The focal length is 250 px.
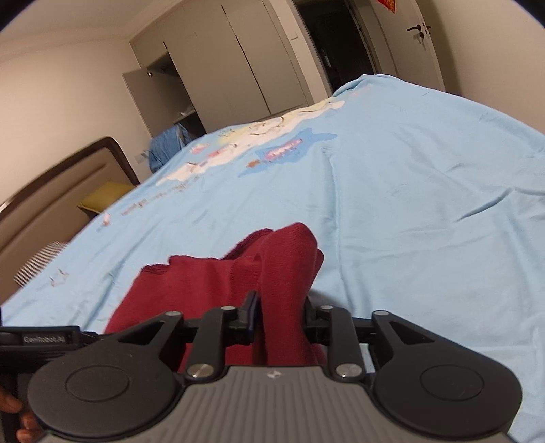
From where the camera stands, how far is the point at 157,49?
87.87 inches

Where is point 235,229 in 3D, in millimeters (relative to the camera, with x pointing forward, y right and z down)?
(408, -65, -12)

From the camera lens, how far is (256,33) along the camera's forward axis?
201.8cm

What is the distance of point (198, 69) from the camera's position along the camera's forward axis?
2345 mm

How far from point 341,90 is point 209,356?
4.885 feet

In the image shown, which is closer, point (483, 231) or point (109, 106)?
point (483, 231)

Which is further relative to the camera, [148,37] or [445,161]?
[148,37]

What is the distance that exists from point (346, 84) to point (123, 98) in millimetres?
2451

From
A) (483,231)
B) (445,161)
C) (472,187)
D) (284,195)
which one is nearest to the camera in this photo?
(483,231)

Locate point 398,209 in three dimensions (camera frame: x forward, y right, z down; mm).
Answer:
(279, 148, -34)

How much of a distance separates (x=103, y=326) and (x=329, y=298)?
361mm

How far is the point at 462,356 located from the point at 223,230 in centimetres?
40.3

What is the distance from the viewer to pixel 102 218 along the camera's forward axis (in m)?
0.981

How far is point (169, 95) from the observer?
2.848m

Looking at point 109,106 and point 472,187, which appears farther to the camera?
point 109,106

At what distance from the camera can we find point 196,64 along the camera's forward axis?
90.91 inches

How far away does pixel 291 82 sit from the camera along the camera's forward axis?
2.314 meters

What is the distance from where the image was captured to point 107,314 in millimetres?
358

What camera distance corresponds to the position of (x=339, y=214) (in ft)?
1.053

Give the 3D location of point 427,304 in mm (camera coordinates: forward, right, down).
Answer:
(171, 122, 54)

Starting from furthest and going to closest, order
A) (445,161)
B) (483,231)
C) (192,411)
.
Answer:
(445,161)
(483,231)
(192,411)

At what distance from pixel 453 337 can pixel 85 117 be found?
2.837m

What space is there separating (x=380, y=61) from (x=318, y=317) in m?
4.137
